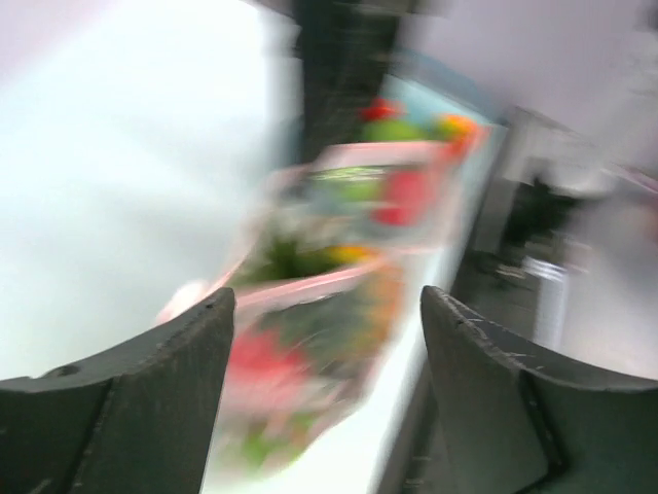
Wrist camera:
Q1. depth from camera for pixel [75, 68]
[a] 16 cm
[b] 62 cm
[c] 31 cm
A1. [b] 62 cm

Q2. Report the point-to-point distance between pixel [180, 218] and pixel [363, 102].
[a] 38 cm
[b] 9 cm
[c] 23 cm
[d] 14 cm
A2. [a] 38 cm

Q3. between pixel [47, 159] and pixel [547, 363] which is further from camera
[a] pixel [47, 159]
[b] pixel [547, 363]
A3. [a] pixel [47, 159]

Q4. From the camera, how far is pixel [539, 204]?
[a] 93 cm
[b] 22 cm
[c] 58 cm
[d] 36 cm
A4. [c] 58 cm

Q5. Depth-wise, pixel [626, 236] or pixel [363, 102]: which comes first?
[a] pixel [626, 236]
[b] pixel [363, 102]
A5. [b] pixel [363, 102]

